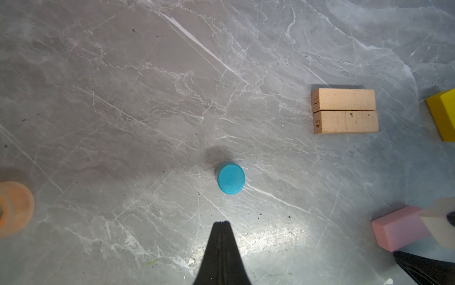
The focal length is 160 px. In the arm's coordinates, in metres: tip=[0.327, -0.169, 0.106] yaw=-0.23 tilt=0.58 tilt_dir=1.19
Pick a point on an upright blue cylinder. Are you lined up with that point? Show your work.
Upright blue cylinder: pixel (231, 178)
Where the gripper would land: (212, 195)
Gap right in the image ≈ 0.018 m
Gap up in the image ≈ 0.022 m
Image right, in the arm's axes = (cos(yaw), sin(yaw)) = (cos(-0.23), sin(-0.23)) = (0.974, -0.228)
Image up, in the arm's axes = (-sin(yaw), cos(yaw)) = (0.228, 0.974)
Move = gap right * image right + gap up * image up = 0.018 * (0.974, -0.228) + 0.022 * (0.228, 0.974) = (0.023, 0.017) m
Goal = tip + move = (0.327, -0.169) + (0.023, 0.017) = (0.350, -0.152) m
Distance to move = sqrt(0.023^2 + 0.017^2) = 0.029 m
Lined up (within 0.02 m)? 0.029 >= 0.02, so no
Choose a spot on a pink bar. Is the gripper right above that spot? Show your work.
Pink bar: pixel (398, 231)
Where the gripper would land: (212, 195)
Gap right in the image ≈ 0.221 m
Gap up in the image ≈ -0.041 m
Image right, in the arm's axes = (cos(yaw), sin(yaw)) = (cos(-0.23), sin(-0.23)) = (0.974, -0.228)
Image up, in the arm's axes = (-sin(yaw), cos(yaw)) = (0.228, 0.974)
Move = gap right * image right + gap up * image up = 0.221 * (0.974, -0.228) + (-0.041) * (0.228, 0.974) = (0.206, -0.090) m
Goal = tip + move = (0.327, -0.169) + (0.206, -0.090) = (0.533, -0.259) m
Distance to move = sqrt(0.206^2 + (-0.090)^2) = 0.225 m
Lined up (within 0.02 m)? 0.225 >= 0.02, so no
